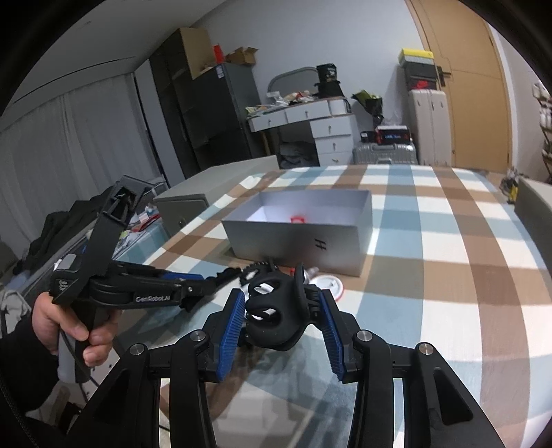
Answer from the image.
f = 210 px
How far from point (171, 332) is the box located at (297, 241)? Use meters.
Straight line: 0.183 m.

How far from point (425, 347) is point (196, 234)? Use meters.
Straight line: 0.438 m.

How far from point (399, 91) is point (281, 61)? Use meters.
Straight line: 1.242 m.

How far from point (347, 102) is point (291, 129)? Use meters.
Straight line: 0.745 m.

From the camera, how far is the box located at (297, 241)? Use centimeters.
Depth: 23.3 cm.

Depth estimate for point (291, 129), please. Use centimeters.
Somewhere near 209.6 cm.

